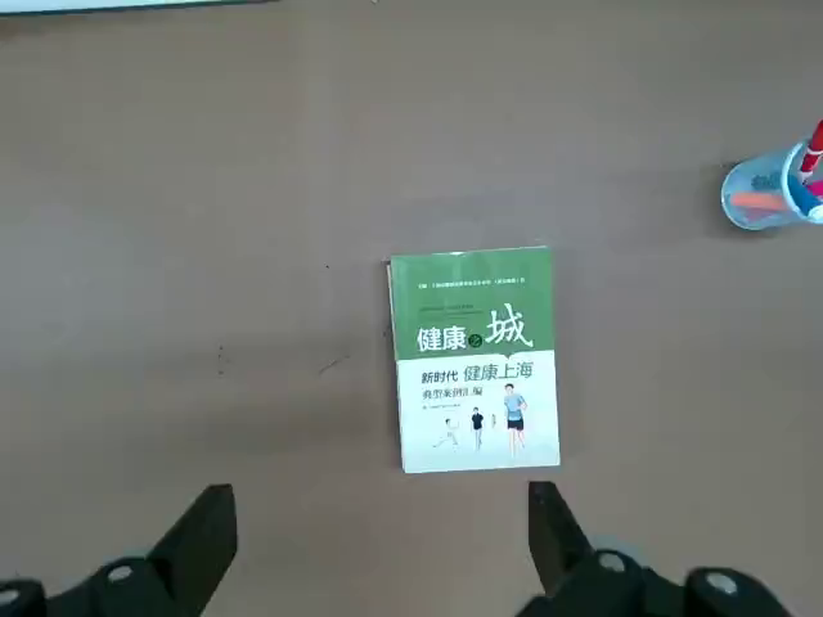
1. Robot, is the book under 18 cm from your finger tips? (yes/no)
No.
